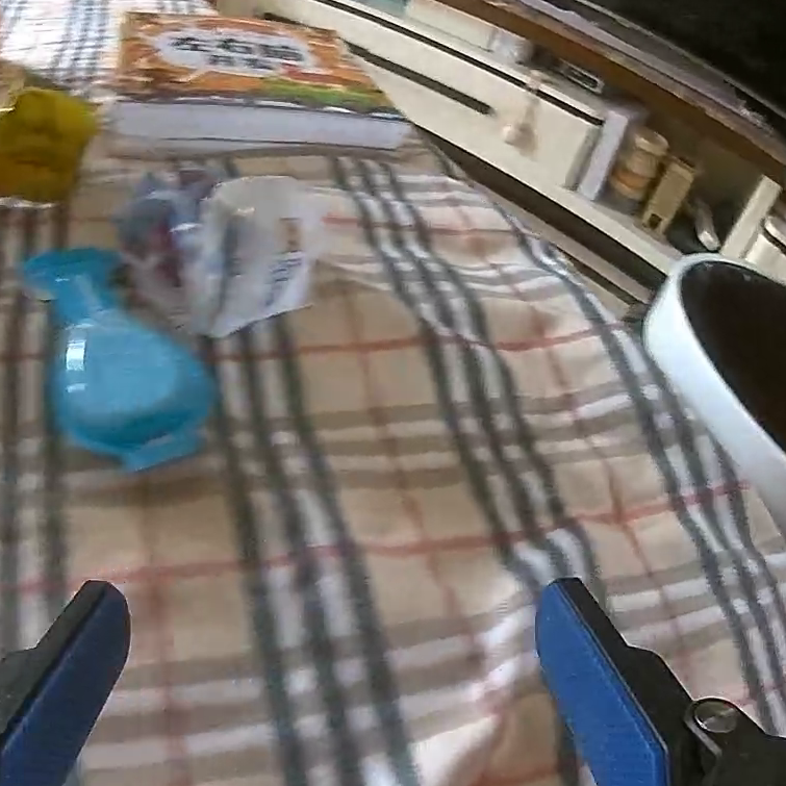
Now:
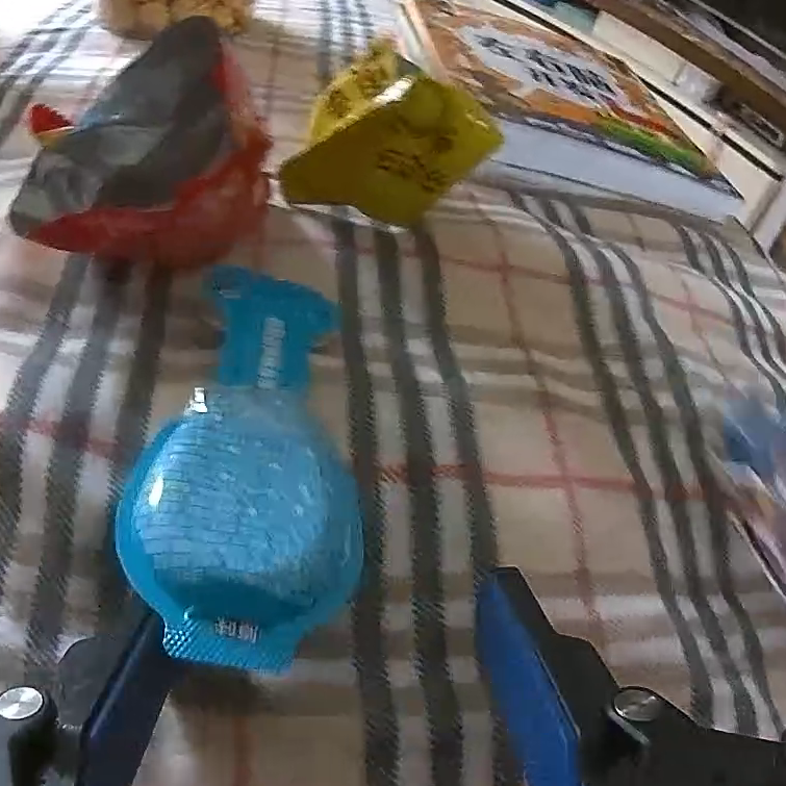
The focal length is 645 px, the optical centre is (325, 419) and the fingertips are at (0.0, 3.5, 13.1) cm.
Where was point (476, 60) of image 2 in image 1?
[157, 60]
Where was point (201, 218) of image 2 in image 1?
out of view
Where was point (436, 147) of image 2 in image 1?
[53, 139]
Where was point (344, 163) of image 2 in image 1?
out of view
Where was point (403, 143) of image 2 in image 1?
[30, 140]
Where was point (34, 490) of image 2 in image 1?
out of view
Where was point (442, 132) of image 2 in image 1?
[52, 127]
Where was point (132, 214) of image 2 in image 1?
out of view
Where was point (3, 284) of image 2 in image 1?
out of view
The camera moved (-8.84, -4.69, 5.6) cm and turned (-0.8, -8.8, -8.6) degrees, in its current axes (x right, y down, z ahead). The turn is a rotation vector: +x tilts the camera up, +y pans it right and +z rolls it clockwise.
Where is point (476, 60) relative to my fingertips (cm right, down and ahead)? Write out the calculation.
Same point in image 1: (157, 60)
Lens distortion: too large to triangulate
Estimated depth ≈ 27.2 cm
Right of the camera ≈ 7.3 cm
Down from the camera ≈ -17.4 cm
From the fingertips = (right, down, depth) − fingertips = (7.3, -17.4, 27.2) − (0.0, 3.5, 13.1) = (7.3, -20.9, 14.1) cm
Is that point where the fingertips would close? no
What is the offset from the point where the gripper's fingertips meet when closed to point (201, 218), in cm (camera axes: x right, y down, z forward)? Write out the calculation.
Same point in image 1: out of view, so can't triangulate
Estimated depth ≈ 14.5 cm
Right of the camera ≈ -2.9 cm
Down from the camera ≈ -4.7 cm
From the fingertips = (right, down, depth) − fingertips = (-2.9, -4.7, 14.5) − (0.0, 3.5, 13.1) = (-2.9, -8.2, 1.4) cm
Is that point where the fingertips would close? no
